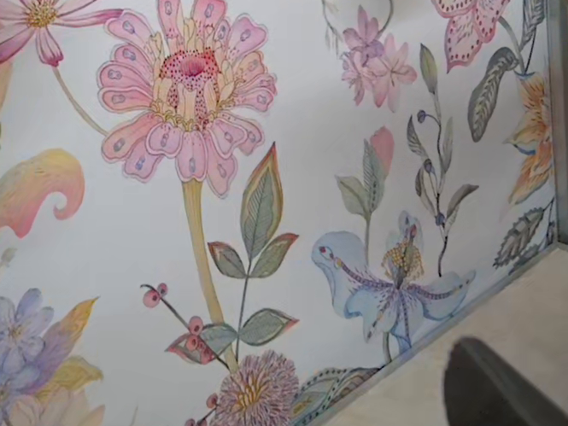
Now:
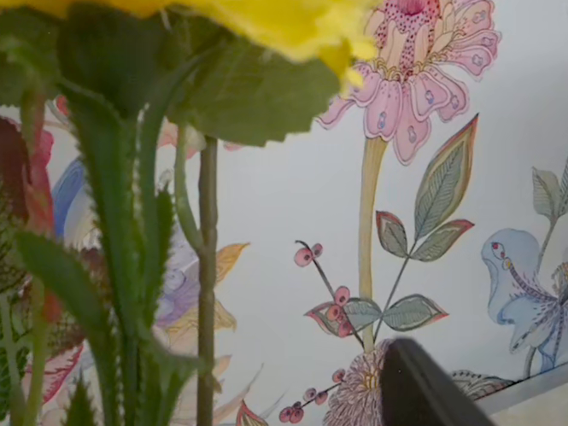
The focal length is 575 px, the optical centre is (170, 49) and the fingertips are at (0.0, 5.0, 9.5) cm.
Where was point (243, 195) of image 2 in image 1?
[81, 256]
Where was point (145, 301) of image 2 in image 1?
out of view
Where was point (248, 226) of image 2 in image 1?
[92, 282]
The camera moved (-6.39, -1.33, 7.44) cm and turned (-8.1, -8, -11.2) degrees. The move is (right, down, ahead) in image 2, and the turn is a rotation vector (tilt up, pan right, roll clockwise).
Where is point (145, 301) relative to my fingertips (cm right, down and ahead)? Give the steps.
Same point in image 1: out of view, so can't triangulate
Depth ≈ 8.8 cm
Right of the camera ≈ -0.4 cm
Down from the camera ≈ 3.6 cm
From the fingertips = (right, down, depth) - fingertips = (-0.4, 3.6, 8.8) - (0.0, 5.0, 9.5) = (-0.4, -1.4, -0.7) cm
Between the fingers? maybe
